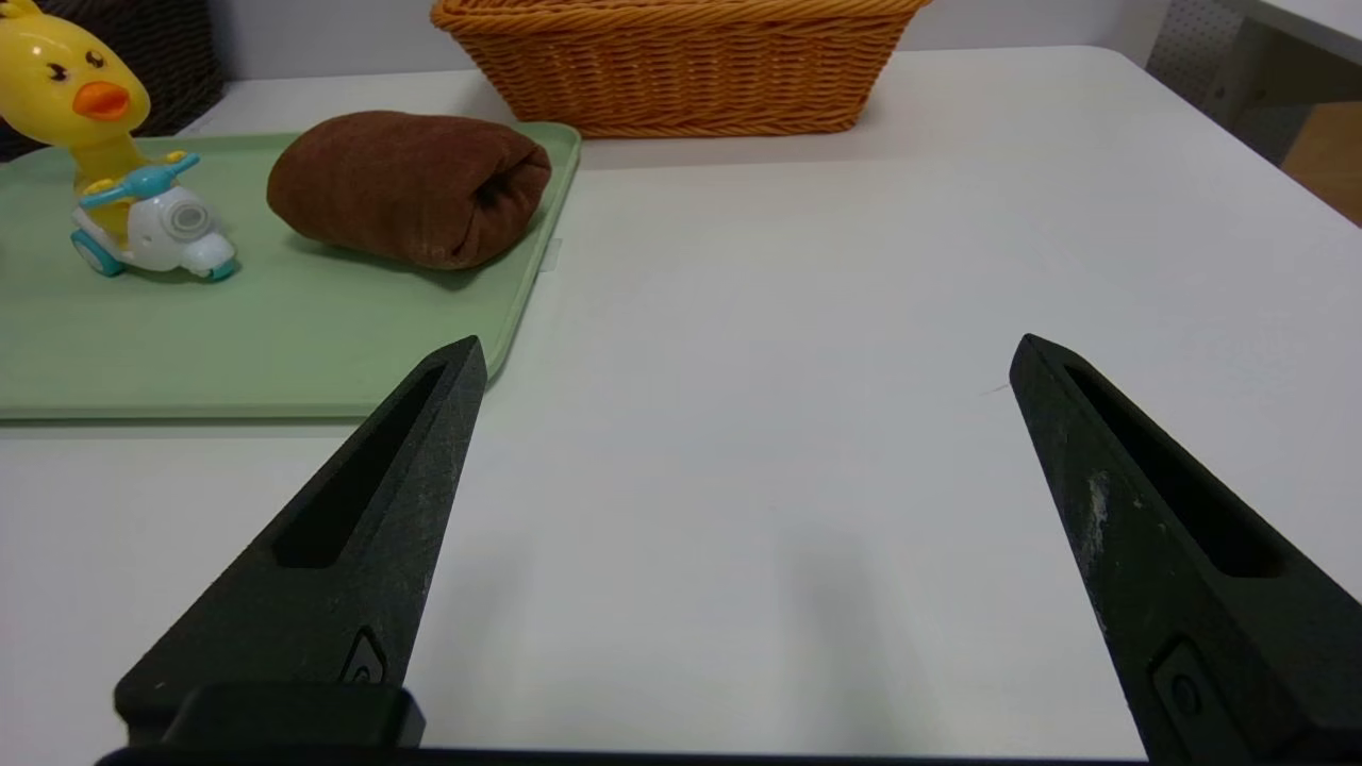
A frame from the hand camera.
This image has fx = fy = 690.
How much jaw opening does the towel require in millimeters?
70
How long is the towel please in millimeters?
128
